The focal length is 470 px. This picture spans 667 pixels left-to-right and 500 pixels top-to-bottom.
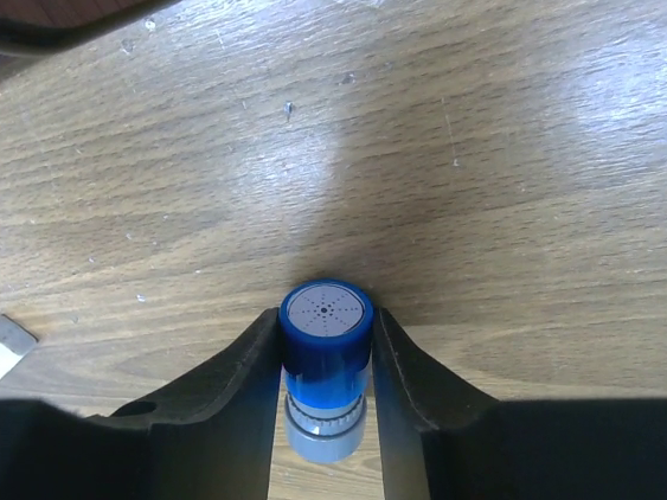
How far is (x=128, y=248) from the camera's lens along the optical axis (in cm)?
16.5

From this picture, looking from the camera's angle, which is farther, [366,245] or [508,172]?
[366,245]

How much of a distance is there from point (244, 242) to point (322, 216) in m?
0.030

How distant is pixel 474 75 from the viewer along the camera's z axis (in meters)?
0.100

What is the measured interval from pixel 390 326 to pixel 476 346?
0.041m

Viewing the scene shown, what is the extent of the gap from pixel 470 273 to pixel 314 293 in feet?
0.150

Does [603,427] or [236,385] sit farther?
[236,385]

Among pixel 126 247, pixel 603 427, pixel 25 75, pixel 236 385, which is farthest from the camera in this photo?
pixel 126 247

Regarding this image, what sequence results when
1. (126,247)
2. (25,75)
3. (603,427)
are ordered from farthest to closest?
1. (126,247)
2. (25,75)
3. (603,427)

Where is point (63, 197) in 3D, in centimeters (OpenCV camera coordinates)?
(-9.1, -1.8, 15.8)

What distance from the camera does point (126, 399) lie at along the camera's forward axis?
0.236m

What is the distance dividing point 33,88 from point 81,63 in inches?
0.82

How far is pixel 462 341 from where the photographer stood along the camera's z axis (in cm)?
14.8

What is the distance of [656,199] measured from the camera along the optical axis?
0.344 ft

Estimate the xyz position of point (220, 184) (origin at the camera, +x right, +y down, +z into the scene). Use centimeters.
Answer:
(-3.3, -1.9, 13.7)

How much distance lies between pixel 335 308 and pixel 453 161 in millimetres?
52

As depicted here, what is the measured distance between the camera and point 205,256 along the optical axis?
0.157m

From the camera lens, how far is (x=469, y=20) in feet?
0.310

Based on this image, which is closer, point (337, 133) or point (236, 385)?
point (236, 385)

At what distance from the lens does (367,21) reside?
0.100 meters

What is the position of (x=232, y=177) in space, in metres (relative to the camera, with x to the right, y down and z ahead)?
(-0.029, -0.021, 0.134)

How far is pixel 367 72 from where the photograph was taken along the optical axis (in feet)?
0.349

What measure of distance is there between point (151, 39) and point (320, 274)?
0.079m
